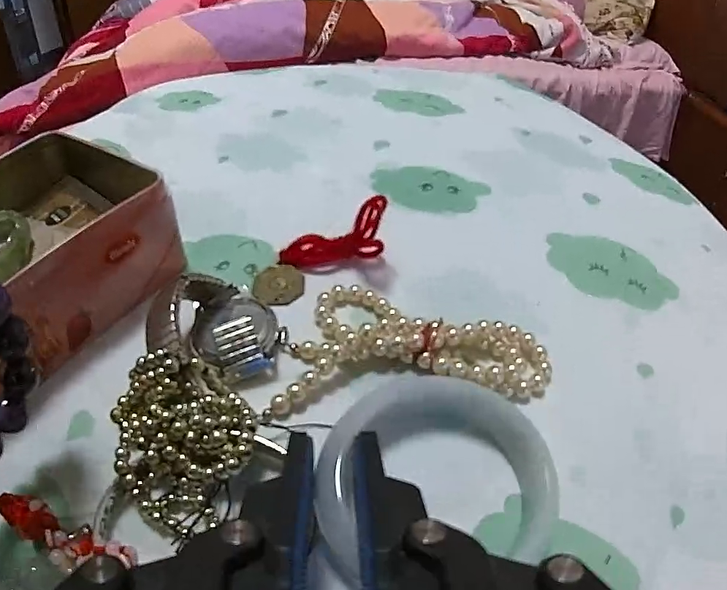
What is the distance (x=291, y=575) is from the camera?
0.067 metres

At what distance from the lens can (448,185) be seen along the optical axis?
24.4 cm

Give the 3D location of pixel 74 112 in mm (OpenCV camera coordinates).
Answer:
(-556, -377, 696)

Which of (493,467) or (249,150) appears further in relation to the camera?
(249,150)

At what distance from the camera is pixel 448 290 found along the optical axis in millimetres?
188

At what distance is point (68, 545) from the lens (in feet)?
0.319

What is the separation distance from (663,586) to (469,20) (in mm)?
1221

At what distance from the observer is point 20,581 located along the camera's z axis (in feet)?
0.298

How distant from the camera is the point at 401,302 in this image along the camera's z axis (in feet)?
0.601

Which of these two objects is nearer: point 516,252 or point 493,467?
point 493,467

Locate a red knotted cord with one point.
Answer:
(335, 251)

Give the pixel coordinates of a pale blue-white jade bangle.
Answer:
(488, 419)

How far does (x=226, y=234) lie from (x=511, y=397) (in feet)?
0.504

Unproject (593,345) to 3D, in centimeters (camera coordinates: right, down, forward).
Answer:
(9.4, 1.8, 16.5)

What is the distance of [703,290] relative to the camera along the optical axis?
0.604ft

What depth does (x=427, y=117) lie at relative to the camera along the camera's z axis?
0.997ft

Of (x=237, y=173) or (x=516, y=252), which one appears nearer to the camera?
(x=516, y=252)

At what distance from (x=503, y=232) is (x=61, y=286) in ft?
0.655

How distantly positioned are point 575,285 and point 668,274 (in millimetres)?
62
